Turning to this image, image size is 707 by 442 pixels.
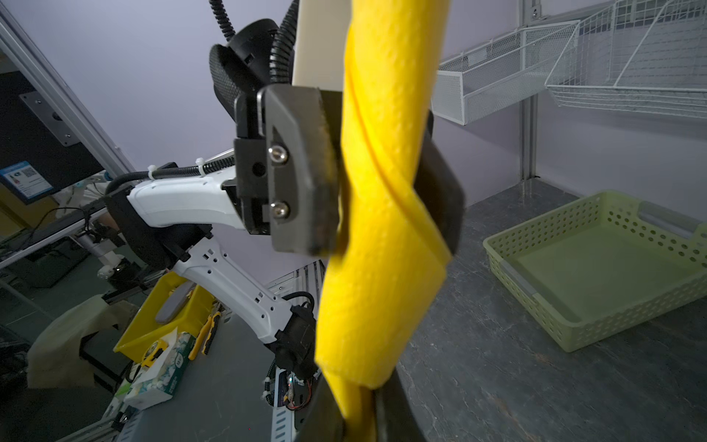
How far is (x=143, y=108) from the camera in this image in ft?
1.777

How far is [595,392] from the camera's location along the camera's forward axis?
0.348 meters

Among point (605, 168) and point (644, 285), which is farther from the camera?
point (605, 168)

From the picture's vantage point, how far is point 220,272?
1.281 ft

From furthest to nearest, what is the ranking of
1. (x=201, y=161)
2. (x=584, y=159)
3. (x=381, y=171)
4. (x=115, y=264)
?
(x=115, y=264) → (x=584, y=159) → (x=201, y=161) → (x=381, y=171)

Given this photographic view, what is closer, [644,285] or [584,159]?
[644,285]

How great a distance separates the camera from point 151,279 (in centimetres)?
104.1

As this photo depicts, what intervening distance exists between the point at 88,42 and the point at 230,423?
0.749 meters

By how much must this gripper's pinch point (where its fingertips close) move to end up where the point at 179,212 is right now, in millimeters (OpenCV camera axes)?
(-217, -51, 207)

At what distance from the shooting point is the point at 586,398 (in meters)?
0.347

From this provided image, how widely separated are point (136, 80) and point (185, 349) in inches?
23.84

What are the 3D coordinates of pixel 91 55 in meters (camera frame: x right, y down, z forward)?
(-0.529, -0.292, 0.490)

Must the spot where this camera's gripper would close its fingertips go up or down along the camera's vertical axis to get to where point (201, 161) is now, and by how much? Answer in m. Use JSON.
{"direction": "up", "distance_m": 0.108}

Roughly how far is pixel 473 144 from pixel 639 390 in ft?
1.893

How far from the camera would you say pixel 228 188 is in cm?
26.0

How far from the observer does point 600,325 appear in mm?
361

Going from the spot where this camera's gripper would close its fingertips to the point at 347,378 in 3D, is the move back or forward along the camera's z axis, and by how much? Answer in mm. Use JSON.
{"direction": "back", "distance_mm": 29}

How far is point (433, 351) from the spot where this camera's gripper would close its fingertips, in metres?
0.445

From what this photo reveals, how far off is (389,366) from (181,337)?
79.1cm

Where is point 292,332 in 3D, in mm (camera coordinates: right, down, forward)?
(-113, 196, 431)

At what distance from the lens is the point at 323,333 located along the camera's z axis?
2.64 inches

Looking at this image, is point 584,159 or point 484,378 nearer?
point 484,378

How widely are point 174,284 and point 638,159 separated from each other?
52.91 inches

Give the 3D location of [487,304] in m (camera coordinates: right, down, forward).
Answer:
(0.263, 0.175, 0.502)

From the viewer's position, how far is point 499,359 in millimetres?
420

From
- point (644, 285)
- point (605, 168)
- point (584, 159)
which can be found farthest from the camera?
point (584, 159)

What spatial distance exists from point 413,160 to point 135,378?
86.8cm
